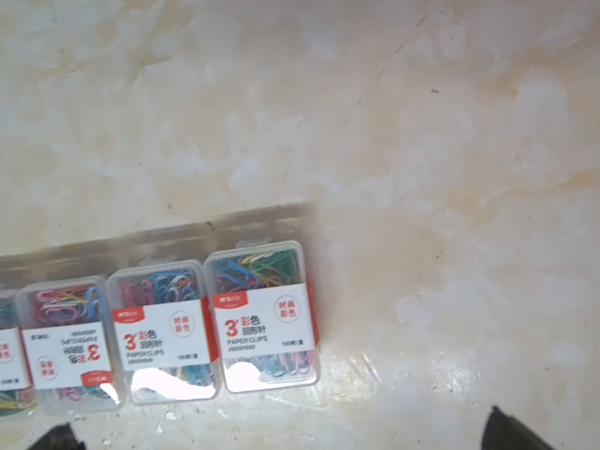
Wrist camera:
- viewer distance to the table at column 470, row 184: 21.8 cm
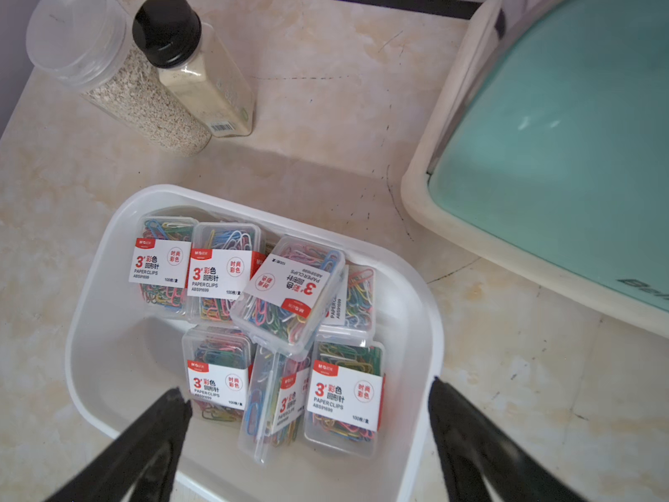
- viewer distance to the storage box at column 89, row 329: 19.9 cm
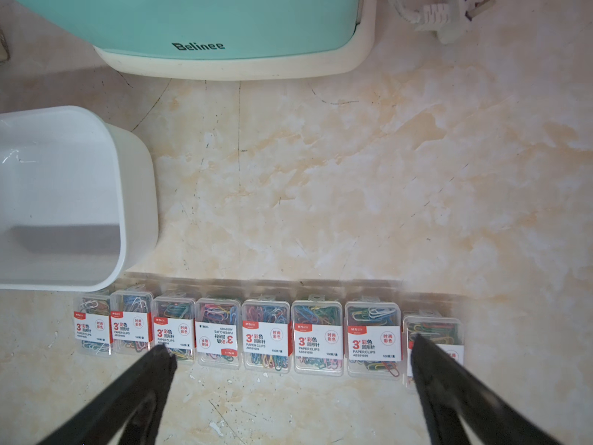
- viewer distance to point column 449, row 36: 20.8 cm
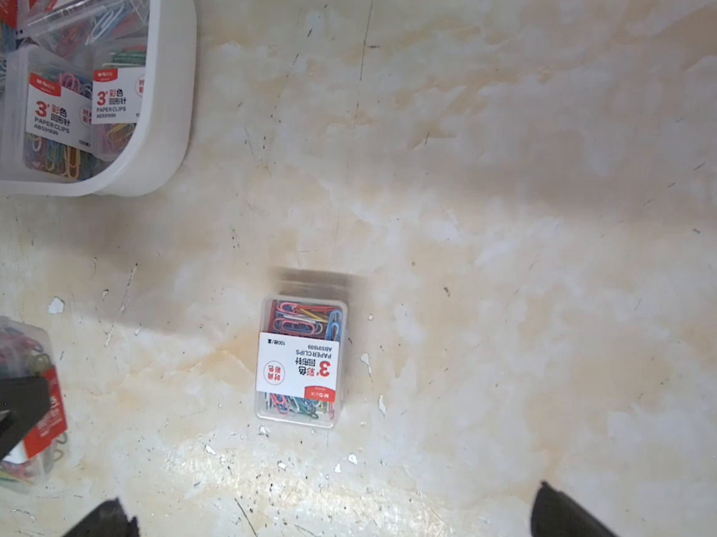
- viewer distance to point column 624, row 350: 24.3 cm
